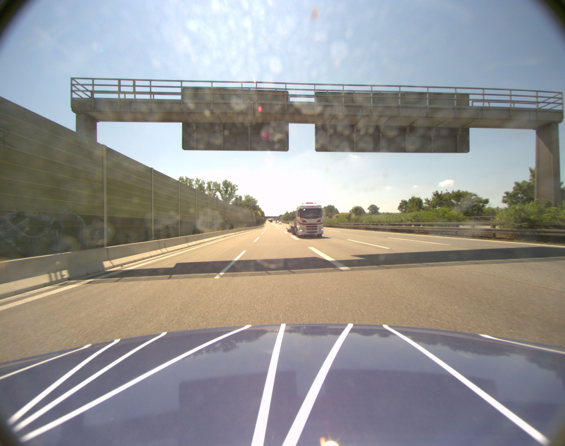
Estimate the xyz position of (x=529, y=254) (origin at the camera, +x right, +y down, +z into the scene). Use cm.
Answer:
(1026, 123, 827)

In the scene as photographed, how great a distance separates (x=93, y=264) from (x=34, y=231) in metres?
2.26

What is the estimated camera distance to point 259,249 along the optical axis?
12.9 metres

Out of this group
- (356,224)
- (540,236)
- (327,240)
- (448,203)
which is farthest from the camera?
(448,203)

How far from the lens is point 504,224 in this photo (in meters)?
12.3

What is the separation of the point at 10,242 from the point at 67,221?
1.88 metres

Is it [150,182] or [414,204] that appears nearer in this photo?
[150,182]

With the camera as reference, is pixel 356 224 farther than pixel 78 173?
Yes

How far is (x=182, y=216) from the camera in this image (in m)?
18.2

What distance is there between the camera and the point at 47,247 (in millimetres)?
7423

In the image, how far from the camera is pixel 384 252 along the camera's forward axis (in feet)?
33.2

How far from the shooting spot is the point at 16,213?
6.54 metres

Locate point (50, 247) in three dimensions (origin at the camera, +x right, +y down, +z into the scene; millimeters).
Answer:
(-8834, 844, 7527)

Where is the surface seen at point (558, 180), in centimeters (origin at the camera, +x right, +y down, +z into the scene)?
(1495, -242, 1079)

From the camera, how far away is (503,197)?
101ft

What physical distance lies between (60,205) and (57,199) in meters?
0.27

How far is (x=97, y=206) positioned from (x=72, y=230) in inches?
63.5

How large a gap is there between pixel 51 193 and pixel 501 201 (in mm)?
49455

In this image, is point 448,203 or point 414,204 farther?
point 414,204

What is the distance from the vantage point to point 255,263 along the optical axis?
853 centimetres

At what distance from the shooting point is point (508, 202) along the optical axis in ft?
101

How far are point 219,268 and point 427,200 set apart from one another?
53.3 m

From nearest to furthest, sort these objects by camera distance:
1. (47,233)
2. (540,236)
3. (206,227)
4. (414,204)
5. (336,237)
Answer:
(47,233) → (540,236) → (336,237) → (206,227) → (414,204)
